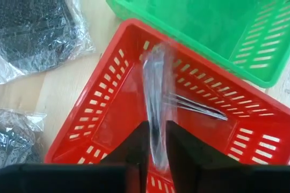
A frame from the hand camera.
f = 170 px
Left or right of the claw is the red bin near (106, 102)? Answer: left
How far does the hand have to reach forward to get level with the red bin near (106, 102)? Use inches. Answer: 1.9
